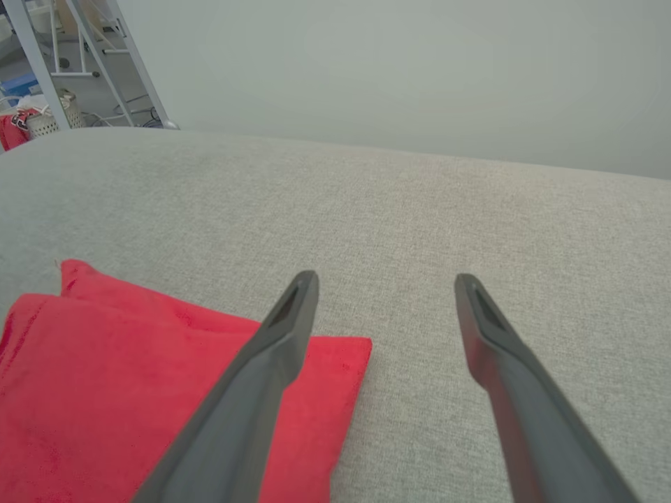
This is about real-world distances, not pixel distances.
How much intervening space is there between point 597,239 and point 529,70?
0.336 meters

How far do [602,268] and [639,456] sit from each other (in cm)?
13.8

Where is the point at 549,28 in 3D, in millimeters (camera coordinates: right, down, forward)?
(292, -307, 429)

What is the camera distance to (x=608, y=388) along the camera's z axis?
18.5 centimetres

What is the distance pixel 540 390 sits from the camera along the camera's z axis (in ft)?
0.211

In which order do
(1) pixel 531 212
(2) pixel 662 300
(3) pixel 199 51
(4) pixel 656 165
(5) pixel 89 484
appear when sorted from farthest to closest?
(3) pixel 199 51 > (4) pixel 656 165 > (1) pixel 531 212 > (2) pixel 662 300 > (5) pixel 89 484

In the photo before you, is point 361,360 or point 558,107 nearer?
point 361,360

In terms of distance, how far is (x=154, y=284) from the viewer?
0.285m

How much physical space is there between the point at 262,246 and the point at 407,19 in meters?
0.428

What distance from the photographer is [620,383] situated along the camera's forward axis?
0.185 metres

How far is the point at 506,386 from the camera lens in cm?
6.8

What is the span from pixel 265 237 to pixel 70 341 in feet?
0.490

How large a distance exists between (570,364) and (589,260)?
0.102m

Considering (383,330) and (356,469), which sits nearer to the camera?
(356,469)

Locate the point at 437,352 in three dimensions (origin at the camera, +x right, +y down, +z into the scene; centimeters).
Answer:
(6.6, 6.5, 21.5)

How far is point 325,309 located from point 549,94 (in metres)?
0.495

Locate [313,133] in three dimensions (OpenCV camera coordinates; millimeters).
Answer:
(-44, -242, 705)

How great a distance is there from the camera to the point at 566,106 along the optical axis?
48.5 cm

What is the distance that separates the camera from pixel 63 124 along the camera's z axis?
1196mm

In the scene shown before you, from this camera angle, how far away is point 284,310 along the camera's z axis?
92 millimetres

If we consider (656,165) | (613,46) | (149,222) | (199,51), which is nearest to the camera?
(149,222)

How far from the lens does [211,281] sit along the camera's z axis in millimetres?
279

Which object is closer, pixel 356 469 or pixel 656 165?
pixel 356 469
